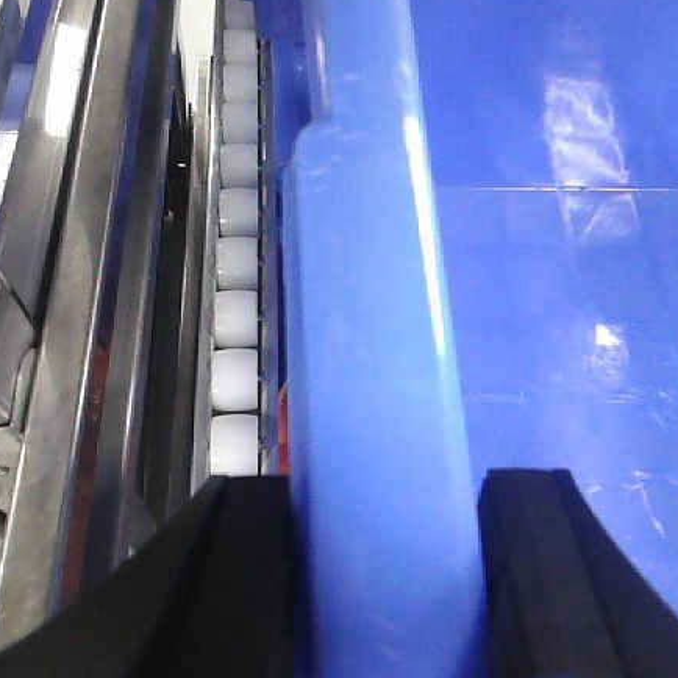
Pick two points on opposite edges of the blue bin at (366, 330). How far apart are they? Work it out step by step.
Real size: about 2.1 cm
Opposite edges: (288, 340), (449, 320)
Size in pixels = sqrt((449 - 288)^2 + (340 - 320)^2) = 162 px
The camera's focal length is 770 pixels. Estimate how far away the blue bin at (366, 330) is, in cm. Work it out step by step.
Distance = focal length * real size / size in pixels = 770 * 2.1 / 162 = 10.0 cm
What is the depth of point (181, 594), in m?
0.079
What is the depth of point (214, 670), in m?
0.070
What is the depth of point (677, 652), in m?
0.071
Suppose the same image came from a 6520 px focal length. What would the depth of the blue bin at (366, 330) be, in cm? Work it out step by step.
Distance = focal length * real size / size in pixels = 6520 * 2.1 / 162 = 84.5 cm
